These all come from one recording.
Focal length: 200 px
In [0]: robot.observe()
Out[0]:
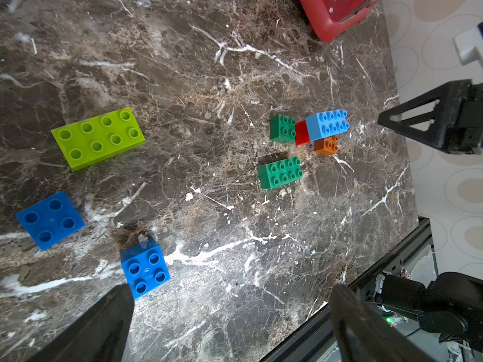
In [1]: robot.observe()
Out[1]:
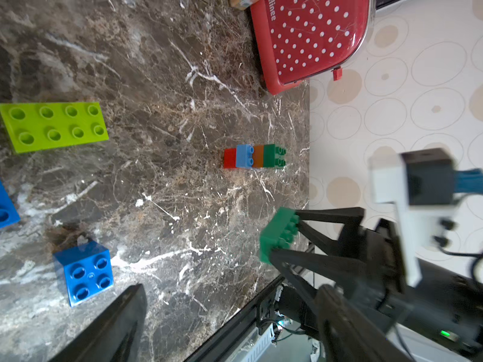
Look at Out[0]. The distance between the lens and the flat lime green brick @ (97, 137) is 167 mm.
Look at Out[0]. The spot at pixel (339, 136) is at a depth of 403 mm.
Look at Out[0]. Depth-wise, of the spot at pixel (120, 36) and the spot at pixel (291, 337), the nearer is the spot at pixel (120, 36).
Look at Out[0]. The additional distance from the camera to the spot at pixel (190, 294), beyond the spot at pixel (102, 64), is 33 mm.
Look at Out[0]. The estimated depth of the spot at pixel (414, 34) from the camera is 566 mm.
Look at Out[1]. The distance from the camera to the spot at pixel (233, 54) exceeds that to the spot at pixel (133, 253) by 144 mm.
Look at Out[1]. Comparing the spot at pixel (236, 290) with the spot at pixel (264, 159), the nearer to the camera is the spot at pixel (264, 159).
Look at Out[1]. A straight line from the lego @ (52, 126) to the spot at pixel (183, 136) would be 145 mm long.
